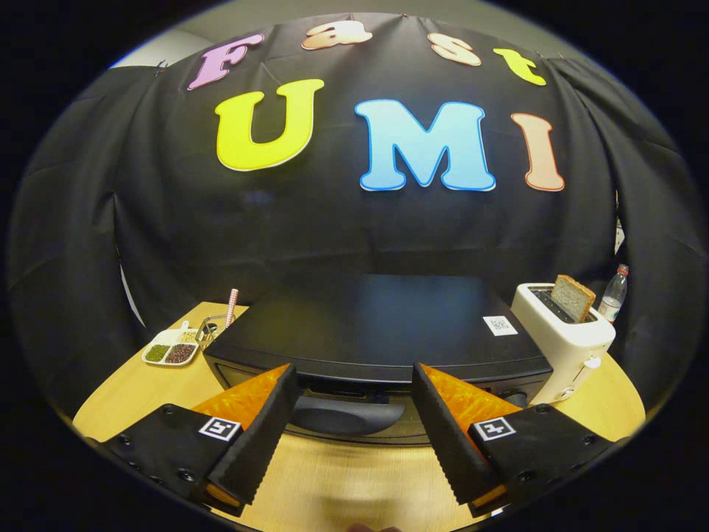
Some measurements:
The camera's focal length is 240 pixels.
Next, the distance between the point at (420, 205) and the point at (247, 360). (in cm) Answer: Around 50.3cm.
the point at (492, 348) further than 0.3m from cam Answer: No.
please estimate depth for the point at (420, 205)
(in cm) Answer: Around 52.9cm.
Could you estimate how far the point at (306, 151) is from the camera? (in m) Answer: Around 0.493m.
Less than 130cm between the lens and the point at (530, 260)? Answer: Yes.
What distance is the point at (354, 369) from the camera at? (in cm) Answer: Around 16.8cm.
